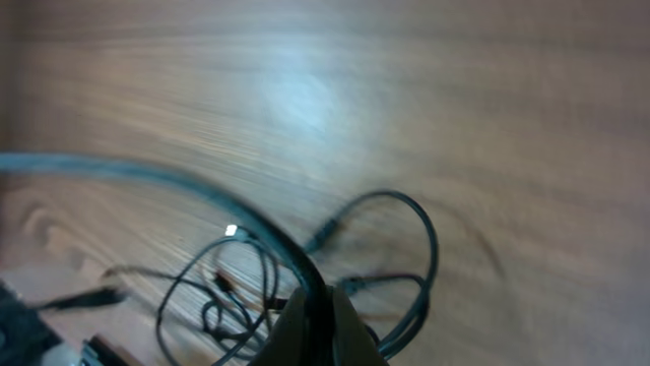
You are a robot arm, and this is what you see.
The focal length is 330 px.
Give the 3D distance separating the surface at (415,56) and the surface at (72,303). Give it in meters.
Estimated: 0.675 meters.
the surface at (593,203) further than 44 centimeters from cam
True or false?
false
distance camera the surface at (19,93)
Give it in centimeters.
Maybe 65.2 centimeters.
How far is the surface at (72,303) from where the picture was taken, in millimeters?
Looks like 572 millimeters.
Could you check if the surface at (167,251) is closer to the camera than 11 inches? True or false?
false
